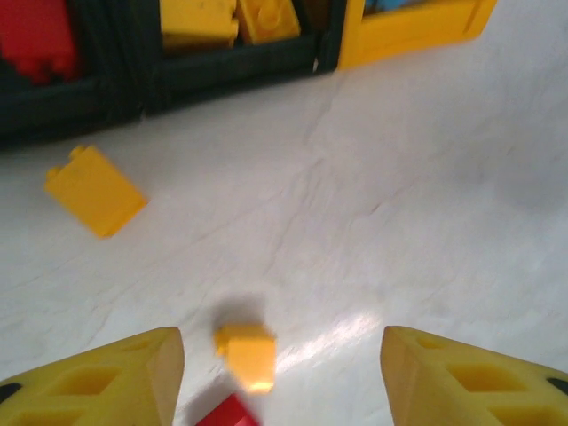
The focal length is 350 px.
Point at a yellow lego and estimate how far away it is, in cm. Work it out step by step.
Position in the image: (90, 186)
Opposite edges: (66, 165), (124, 223)
Span in pixels = √((124 - 66)² + (223 - 165)²) = 82 px
Actual span ≈ 4.1 cm
Depth = focal length × actual span / span in pixels = 350 × 4.1 / 82 = 17.5 cm
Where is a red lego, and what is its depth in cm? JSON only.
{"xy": [229, 413], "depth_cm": 20.9}
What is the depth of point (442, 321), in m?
0.271
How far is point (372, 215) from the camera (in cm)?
25.8
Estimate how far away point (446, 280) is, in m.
0.274
